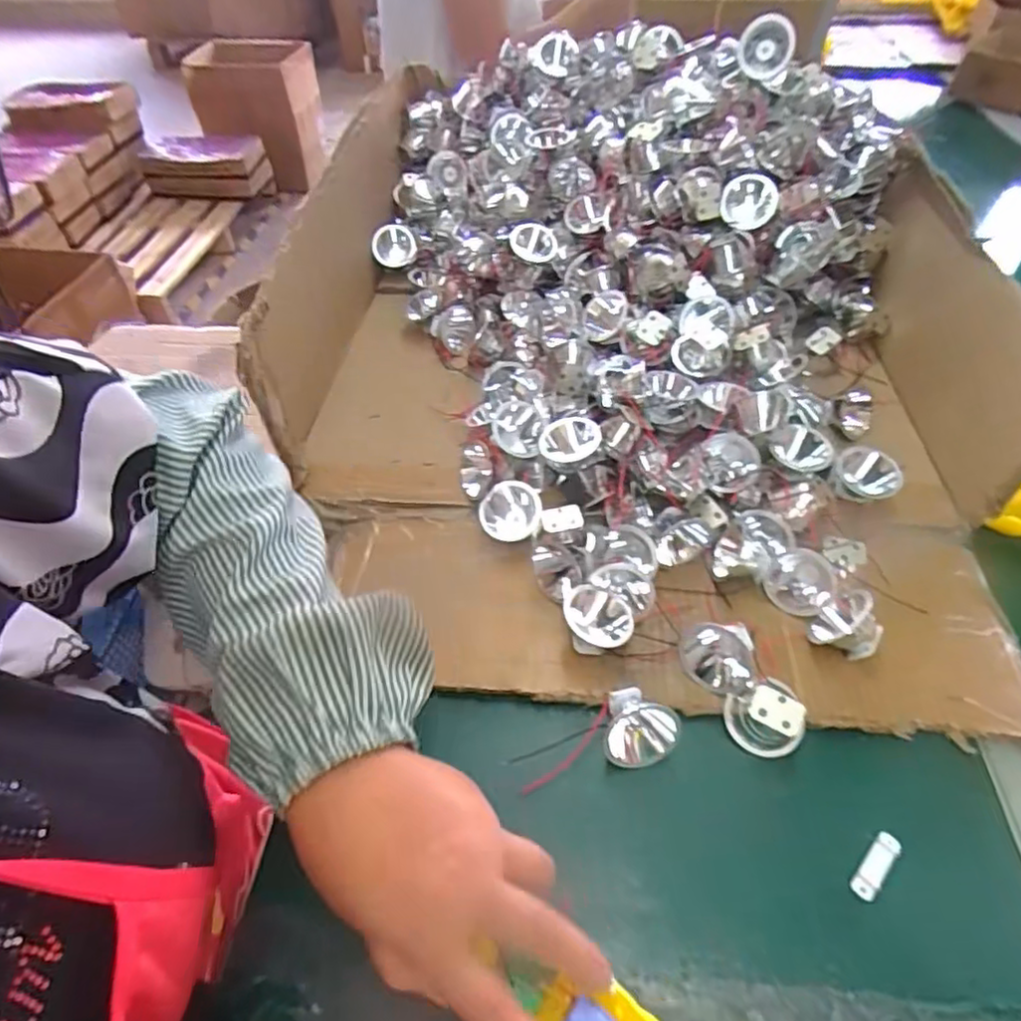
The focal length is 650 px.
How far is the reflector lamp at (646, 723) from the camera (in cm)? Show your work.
Endpoints: (635, 687), (635, 769)
True size: about 4.7 cm
Size in the image = 769 - 687 = 82 px
Depth = focal length * true size / size in the image = 650 * 4.7 / 82 = 37.3 cm
